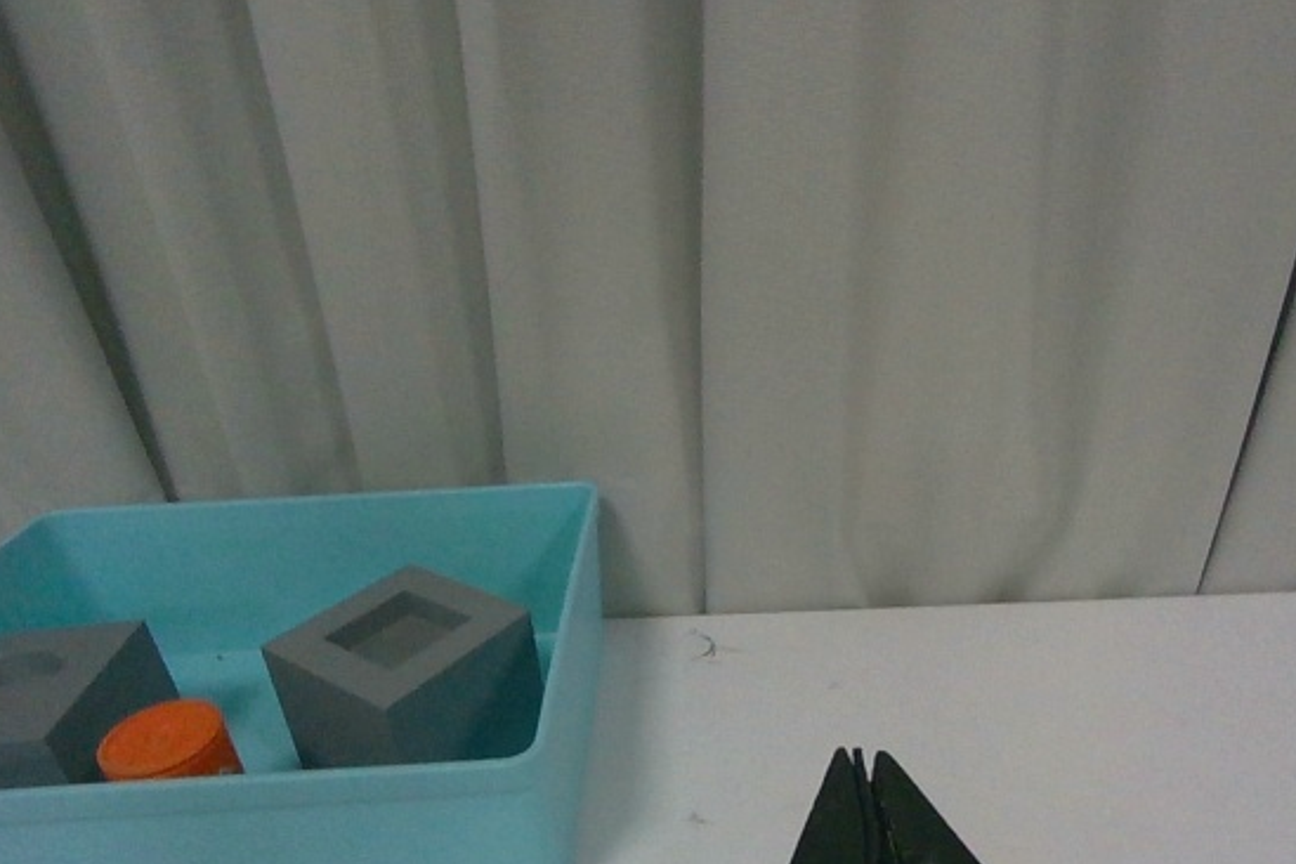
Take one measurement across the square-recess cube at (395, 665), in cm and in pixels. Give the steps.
True size ≈ 12.4 cm
Edge pixels: (271, 674), (537, 656)
Size in pixels = √((537 − 271)² + (674 − 656)²) = 267 px
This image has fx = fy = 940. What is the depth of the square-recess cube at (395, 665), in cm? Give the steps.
Distance = focal length × true size / size in pixels = 940 × 12.4 / 267 = 43.7 cm
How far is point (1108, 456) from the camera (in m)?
0.55
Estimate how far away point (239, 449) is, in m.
0.52
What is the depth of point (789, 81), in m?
0.42
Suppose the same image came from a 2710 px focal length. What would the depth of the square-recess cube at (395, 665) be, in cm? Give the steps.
Distance = focal length × true size / size in pixels = 2710 × 12.4 / 267 = 125.9 cm
